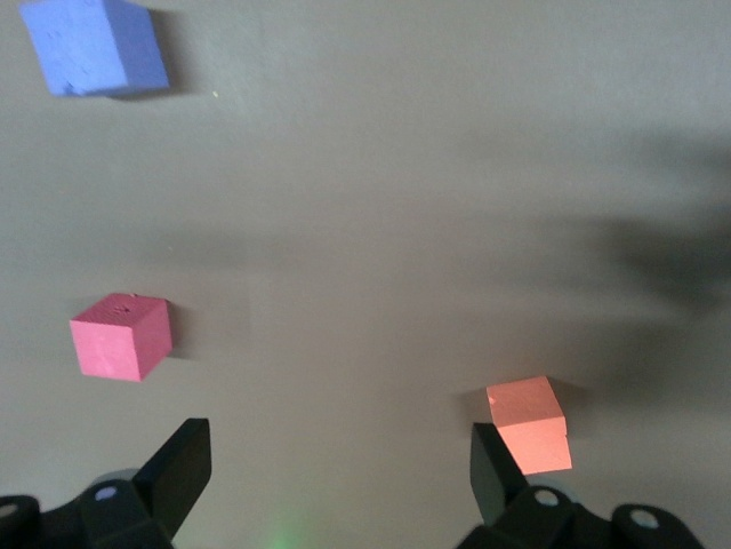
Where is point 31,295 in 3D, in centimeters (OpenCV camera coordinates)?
(-35.4, 1.7, 46.0)

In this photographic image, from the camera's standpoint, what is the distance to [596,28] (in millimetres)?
321

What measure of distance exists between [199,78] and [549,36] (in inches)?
10.90

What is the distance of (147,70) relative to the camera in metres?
0.337

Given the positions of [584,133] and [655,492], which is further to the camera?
[655,492]

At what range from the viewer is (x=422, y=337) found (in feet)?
1.415

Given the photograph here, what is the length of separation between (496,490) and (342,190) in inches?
11.95

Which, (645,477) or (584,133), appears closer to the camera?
(584,133)

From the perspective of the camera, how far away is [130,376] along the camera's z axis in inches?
16.28

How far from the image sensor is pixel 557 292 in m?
0.399

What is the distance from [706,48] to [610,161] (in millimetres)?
95

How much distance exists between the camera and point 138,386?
49.1 cm

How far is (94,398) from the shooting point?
50.5cm

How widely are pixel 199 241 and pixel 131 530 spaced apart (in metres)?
0.359

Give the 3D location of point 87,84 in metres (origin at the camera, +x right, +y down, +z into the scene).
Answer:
(-0.203, -0.141, 0.316)

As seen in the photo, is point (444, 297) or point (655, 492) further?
point (655, 492)

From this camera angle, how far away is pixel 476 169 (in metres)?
0.367
